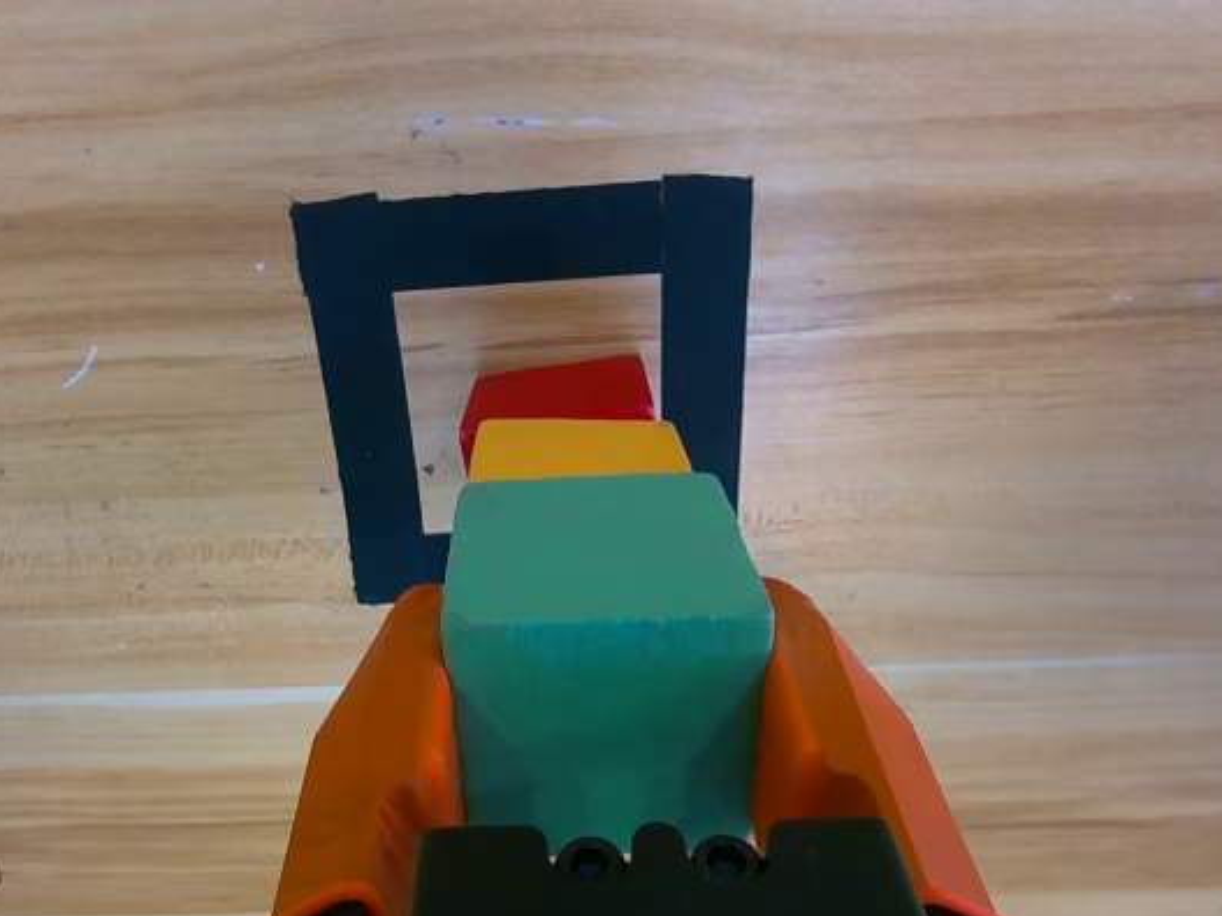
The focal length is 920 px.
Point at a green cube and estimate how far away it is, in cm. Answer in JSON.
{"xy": [606, 611], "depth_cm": 11.0}
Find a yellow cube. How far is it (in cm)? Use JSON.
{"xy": [580, 448], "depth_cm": 16.2}
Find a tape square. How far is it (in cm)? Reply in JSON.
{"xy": [706, 300], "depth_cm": 21.1}
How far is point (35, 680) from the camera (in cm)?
26.5
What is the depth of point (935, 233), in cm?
20.3
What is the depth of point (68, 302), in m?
0.215
